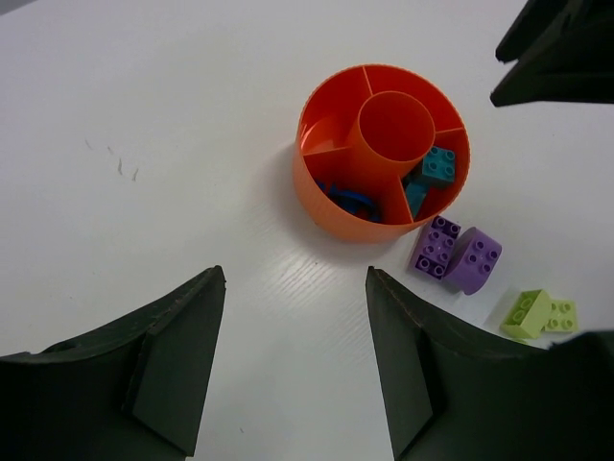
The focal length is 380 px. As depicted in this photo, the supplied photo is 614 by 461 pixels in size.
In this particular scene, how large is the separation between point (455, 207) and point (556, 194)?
130 mm

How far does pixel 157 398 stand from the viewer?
0.087 metres

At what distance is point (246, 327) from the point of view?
1.142 ft

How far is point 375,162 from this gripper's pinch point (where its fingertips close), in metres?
0.168

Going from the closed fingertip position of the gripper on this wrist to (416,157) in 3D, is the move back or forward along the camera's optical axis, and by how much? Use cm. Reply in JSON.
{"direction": "forward", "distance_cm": 16.2}

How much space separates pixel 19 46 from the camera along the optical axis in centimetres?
38.7

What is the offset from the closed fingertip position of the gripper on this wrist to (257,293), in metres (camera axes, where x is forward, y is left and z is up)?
(0.208, 0.044, -0.041)

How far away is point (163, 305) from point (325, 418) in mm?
283

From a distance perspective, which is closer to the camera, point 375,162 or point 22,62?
point 375,162

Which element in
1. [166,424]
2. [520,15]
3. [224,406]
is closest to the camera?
[166,424]

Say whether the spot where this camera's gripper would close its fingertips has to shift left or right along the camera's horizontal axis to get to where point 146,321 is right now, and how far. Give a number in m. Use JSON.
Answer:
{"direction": "left", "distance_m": 0.034}

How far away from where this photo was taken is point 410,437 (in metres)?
0.090

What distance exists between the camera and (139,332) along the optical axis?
0.084 m

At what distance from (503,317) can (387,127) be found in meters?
0.229

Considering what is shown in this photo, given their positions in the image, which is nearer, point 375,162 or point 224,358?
point 375,162

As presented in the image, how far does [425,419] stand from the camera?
0.077m

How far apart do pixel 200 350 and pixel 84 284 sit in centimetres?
27.8

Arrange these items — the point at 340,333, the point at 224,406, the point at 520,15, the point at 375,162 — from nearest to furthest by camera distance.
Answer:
the point at 520,15 < the point at 375,162 < the point at 224,406 < the point at 340,333

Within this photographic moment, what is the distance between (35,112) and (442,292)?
44.8cm

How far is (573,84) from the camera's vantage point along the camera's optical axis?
0.213m

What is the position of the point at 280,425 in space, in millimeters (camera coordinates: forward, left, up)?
(331, 27, -173)

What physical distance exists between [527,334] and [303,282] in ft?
0.719

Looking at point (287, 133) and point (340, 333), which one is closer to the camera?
point (340, 333)

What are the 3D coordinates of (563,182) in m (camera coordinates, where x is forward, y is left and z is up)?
(0.436, -0.296, 0.056)

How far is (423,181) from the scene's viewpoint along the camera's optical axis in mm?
336

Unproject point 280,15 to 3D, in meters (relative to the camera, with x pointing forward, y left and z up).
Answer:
(0.439, 0.035, 0.252)

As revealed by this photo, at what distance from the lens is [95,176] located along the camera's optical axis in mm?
364
